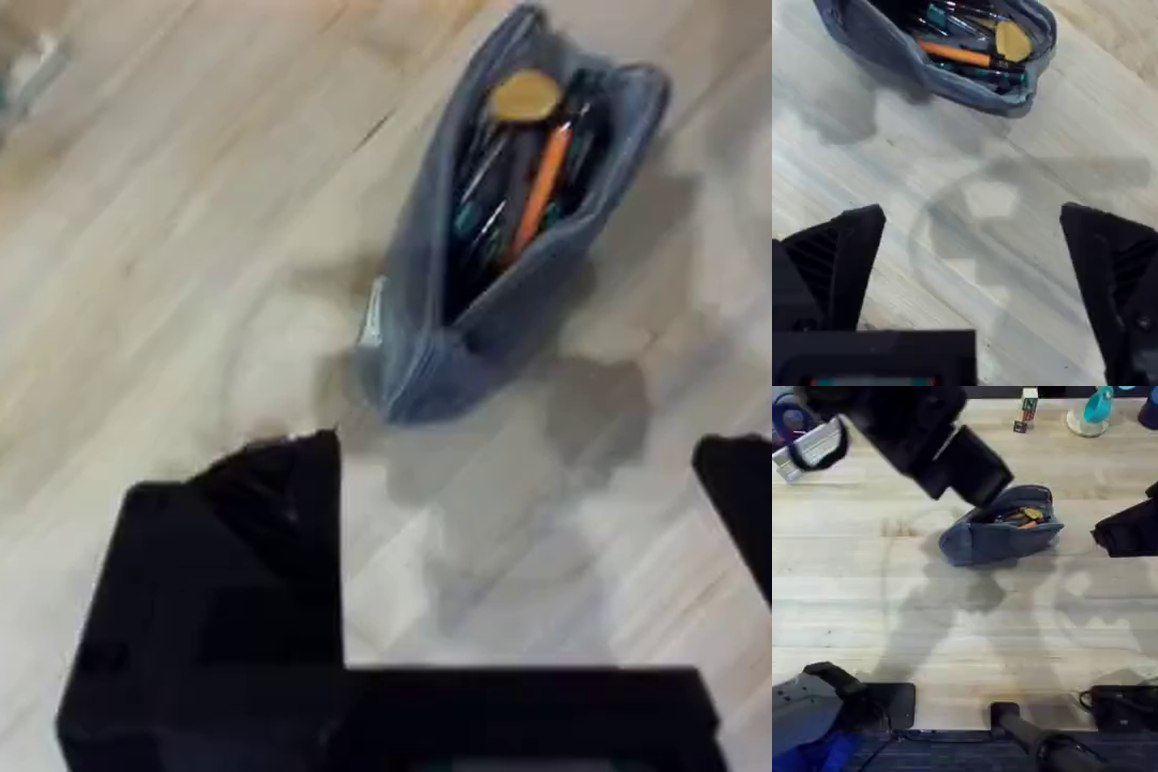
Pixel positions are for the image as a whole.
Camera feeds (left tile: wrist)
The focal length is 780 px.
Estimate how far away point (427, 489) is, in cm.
48.2
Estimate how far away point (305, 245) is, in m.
0.483
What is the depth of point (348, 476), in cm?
48.4
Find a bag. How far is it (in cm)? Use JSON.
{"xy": [468, 322], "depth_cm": 39.0}
